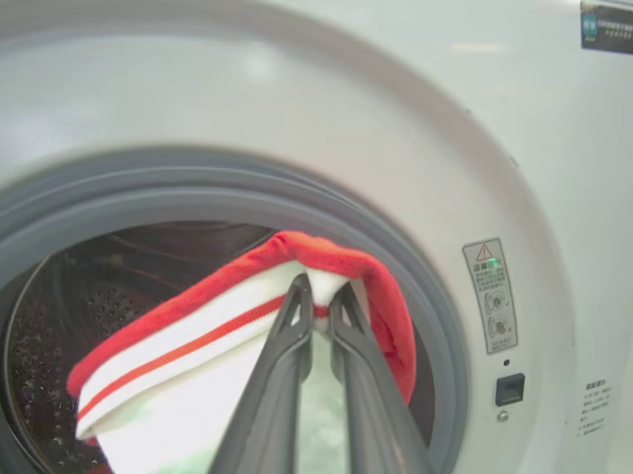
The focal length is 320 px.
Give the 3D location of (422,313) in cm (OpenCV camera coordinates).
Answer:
(5.7, 4.2, 17.4)

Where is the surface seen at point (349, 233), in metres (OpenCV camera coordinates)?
(0.015, -0.001, 0.153)

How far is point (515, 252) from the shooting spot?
7.20 inches

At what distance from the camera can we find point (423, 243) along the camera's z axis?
17.1 cm

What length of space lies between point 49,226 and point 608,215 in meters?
0.279

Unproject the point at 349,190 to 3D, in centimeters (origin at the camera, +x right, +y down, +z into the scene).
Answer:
(1.6, -2.1, 15.3)

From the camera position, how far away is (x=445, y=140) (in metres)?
0.152

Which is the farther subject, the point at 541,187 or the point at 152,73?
the point at 541,187

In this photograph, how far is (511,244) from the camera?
181mm

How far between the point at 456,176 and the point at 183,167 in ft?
0.426

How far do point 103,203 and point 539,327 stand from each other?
245mm

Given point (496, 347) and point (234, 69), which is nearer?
point (234, 69)

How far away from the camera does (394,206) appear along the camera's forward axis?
0.162 m

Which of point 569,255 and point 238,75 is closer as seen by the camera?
point 238,75

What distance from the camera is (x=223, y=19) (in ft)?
0.380

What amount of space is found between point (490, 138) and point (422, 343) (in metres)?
0.113

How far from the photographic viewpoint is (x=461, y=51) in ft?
0.445

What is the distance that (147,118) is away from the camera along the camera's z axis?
0.407 feet

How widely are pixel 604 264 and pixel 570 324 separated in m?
0.042

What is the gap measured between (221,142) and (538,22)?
0.509 feet

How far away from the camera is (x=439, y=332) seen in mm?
179
